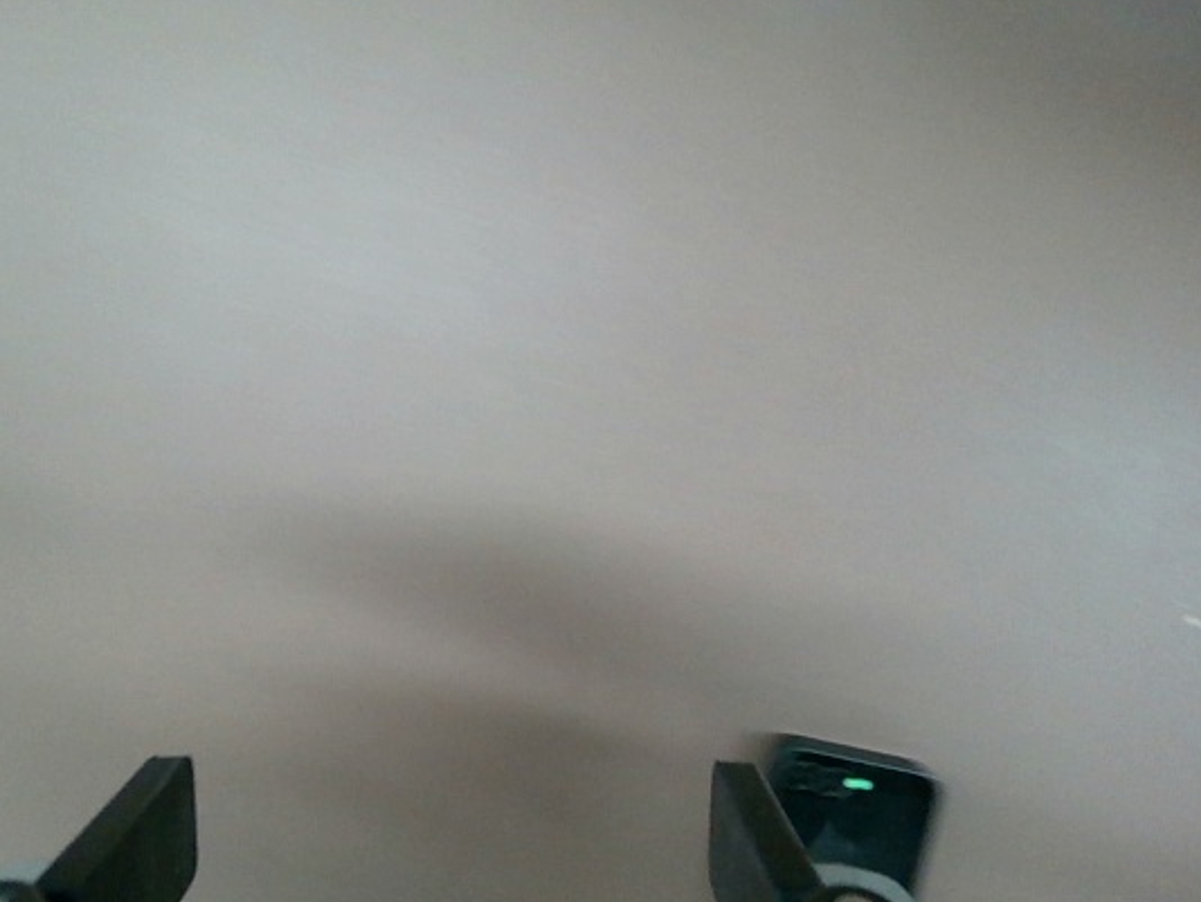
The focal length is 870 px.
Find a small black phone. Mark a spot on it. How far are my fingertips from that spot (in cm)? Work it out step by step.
Where the fingertips would meet: at (456, 778), depth ≈ 16.4 cm
Small black phone: at (855, 804), depth ≈ 35.2 cm
Forward = object depth − fingertip depth = 35.2 − 16.4 = 18.8 cm
Right of the fingertips ≈ 15.1 cm
Down from the fingertips ≈ 8.2 cm
Straight-line distance = √(forward² + right² + down²) = √(18.8² + 15.1² + 8.2²) = 25.5 cm
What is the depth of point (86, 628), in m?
0.35
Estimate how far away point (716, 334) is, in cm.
35.3
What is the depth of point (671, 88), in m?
0.34
